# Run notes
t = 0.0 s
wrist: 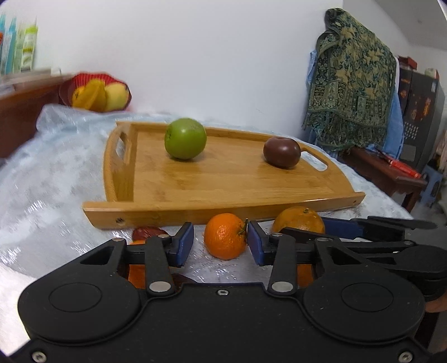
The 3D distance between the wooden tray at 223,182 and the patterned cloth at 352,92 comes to 85.0 cm.
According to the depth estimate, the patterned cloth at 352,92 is 75.4 cm from the camera.
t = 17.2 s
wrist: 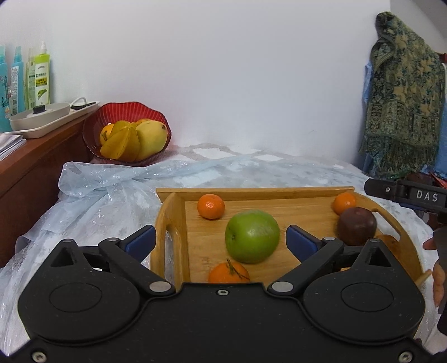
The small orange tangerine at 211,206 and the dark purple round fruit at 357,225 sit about 20.5 cm from each other.
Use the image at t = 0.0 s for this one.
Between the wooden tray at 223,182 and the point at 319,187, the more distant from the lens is the point at 319,187.
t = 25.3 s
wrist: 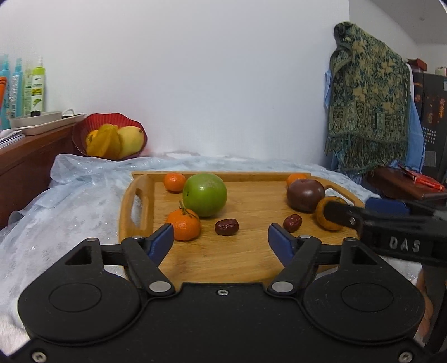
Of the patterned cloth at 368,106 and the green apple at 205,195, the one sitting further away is the patterned cloth.
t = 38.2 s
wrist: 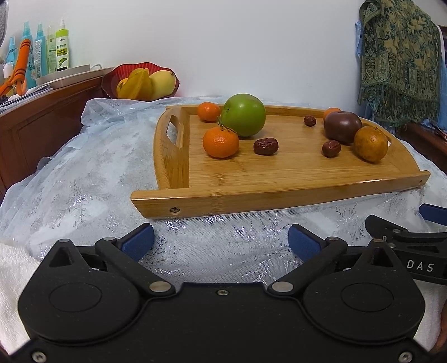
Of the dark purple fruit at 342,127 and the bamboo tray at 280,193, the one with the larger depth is the dark purple fruit.
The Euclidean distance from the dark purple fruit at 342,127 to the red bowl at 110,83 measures 55.6 cm.
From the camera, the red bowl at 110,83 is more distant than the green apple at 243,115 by 22.1 cm.
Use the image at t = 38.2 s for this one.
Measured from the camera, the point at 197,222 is 16.0 cm away.
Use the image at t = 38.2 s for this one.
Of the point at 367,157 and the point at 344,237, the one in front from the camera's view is the point at 344,237.
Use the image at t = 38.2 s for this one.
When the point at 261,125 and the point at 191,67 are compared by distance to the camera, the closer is the point at 261,125.
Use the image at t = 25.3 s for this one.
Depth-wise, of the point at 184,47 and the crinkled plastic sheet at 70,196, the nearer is the crinkled plastic sheet at 70,196.
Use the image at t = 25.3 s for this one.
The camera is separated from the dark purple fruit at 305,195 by 30.7 cm.
